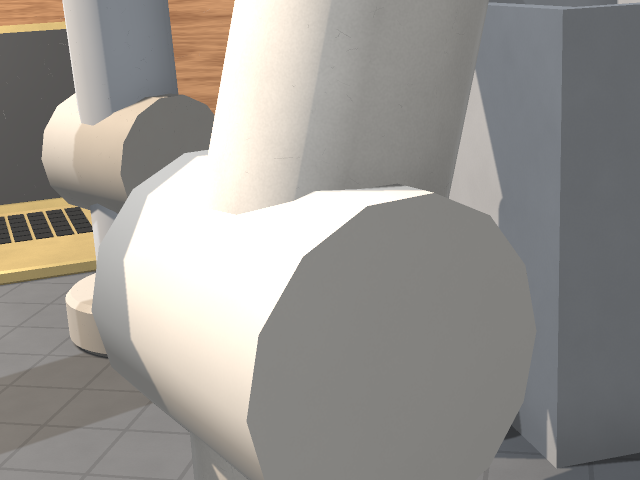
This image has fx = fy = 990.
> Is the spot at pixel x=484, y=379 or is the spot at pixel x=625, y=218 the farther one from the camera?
spot at pixel x=625, y=218
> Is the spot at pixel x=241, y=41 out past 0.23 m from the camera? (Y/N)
Y
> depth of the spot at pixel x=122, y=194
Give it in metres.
0.62
